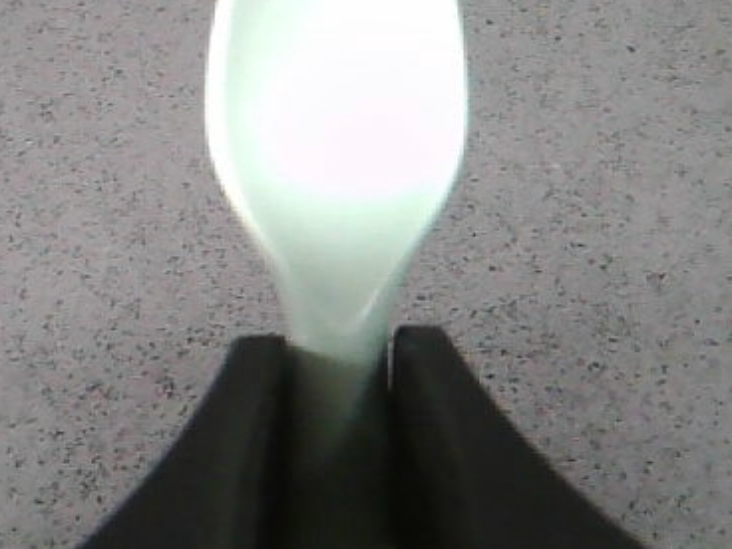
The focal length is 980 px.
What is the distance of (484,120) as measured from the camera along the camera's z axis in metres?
0.425

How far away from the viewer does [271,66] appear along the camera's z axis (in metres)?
0.119

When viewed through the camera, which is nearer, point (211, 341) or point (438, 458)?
point (438, 458)

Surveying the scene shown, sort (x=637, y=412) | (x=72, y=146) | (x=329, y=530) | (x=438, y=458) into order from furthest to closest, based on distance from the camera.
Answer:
(x=72, y=146) → (x=637, y=412) → (x=329, y=530) → (x=438, y=458)

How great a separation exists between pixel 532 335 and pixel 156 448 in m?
0.150

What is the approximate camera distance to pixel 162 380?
38.6cm

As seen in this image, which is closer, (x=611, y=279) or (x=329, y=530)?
(x=329, y=530)

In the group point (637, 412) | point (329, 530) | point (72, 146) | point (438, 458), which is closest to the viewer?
point (438, 458)

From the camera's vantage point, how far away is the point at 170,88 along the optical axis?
0.428 meters

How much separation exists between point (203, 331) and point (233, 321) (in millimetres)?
12

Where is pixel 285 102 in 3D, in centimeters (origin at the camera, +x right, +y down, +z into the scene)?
(-1.0, -2.1, 12.0)

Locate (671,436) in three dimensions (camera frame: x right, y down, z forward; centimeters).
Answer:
(11.3, 5.9, 38.3)

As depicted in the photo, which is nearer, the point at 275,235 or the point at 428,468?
the point at 428,468

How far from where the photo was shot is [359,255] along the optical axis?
12.1cm

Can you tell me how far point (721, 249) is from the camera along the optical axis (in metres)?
0.407

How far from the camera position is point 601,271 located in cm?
40.4

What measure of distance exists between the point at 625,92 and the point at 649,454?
154 mm

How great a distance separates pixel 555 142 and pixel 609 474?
137mm

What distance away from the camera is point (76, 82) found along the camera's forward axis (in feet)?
1.404

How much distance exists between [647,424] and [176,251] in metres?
0.195

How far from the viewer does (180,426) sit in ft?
1.247

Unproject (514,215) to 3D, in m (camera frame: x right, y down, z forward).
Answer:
(0.062, -0.024, 0.411)
